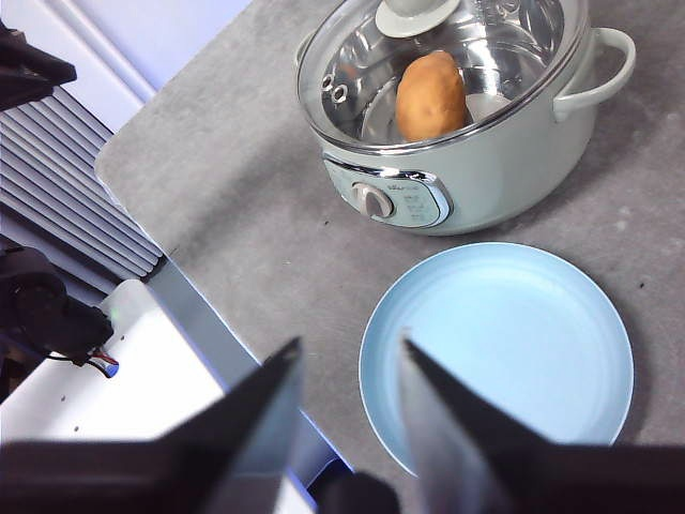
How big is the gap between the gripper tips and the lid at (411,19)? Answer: It measures 32.2 centimeters.
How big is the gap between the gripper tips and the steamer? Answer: It measures 25.5 centimeters.
